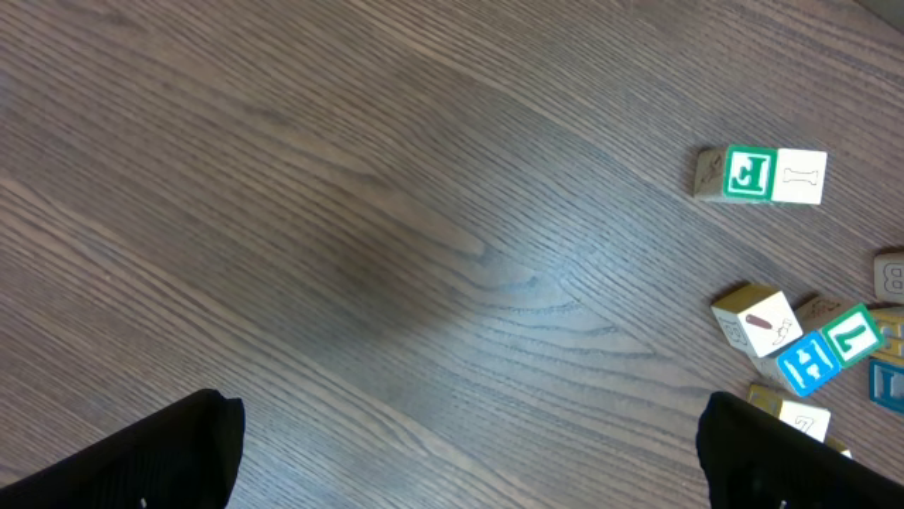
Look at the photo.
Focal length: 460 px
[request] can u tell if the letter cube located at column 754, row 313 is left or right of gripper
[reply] Right
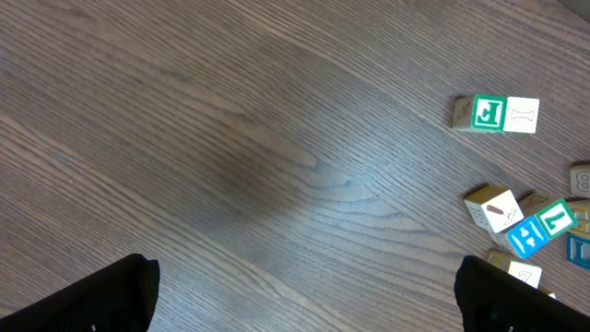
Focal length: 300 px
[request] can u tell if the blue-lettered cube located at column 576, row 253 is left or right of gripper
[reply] Right
